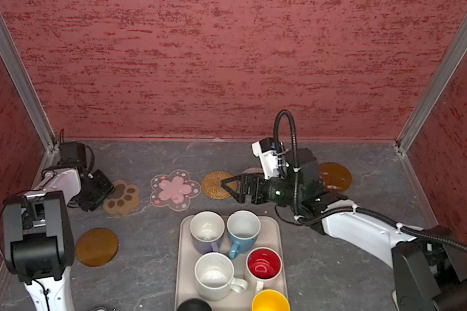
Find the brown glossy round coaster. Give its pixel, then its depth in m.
(334, 175), 1.136 m
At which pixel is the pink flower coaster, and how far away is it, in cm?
(175, 190), 111.3 cm
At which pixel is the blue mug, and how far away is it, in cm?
(244, 227), 95.7 cm
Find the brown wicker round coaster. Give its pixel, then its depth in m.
(211, 186), 1.114 m
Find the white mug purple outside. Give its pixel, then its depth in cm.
(207, 228), 98.9 cm
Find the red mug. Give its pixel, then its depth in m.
(264, 263), 0.934 m
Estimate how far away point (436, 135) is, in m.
1.103
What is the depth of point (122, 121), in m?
1.221
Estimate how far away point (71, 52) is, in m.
1.020
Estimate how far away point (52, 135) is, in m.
1.262
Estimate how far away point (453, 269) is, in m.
0.506
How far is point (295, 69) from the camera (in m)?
1.047
